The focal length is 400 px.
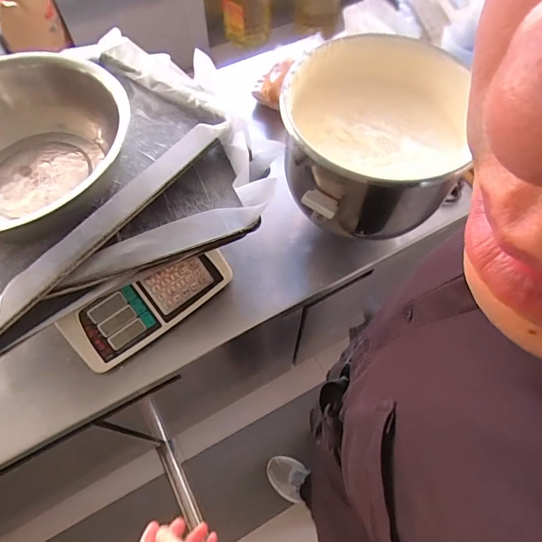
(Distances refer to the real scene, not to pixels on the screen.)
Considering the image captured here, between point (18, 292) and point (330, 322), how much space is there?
1.057 m

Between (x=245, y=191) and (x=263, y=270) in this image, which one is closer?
(x=245, y=191)

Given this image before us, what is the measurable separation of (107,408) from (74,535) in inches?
36.43

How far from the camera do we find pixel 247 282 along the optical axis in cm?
87.9

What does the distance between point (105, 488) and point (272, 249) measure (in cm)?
109.4

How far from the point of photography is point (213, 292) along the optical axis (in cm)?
83.9

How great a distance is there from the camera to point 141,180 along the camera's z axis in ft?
2.221

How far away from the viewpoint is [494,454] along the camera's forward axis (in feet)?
0.615

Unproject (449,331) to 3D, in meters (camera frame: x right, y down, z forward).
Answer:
(0.109, 0.037, 0.241)

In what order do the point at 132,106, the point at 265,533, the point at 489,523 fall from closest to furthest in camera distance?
the point at 489,523
the point at 132,106
the point at 265,533

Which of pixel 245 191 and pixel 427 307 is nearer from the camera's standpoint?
pixel 427 307

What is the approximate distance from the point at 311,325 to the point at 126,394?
761 millimetres

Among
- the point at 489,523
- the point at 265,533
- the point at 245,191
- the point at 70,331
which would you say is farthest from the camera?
the point at 265,533

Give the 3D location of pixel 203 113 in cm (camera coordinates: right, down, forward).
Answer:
(-13.3, -31.3, 78.5)

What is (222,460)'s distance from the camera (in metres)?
1.513

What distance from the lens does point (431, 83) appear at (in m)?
0.804

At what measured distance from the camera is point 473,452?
0.198 metres

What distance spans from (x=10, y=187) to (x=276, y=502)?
141.9 cm

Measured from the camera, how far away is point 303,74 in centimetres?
72.3

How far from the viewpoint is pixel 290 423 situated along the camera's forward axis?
5.291ft

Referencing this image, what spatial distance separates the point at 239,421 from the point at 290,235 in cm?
87.8

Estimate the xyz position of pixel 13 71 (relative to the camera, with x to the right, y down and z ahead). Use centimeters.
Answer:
(-47.3, -36.7, 72.8)

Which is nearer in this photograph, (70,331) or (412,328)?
(412,328)
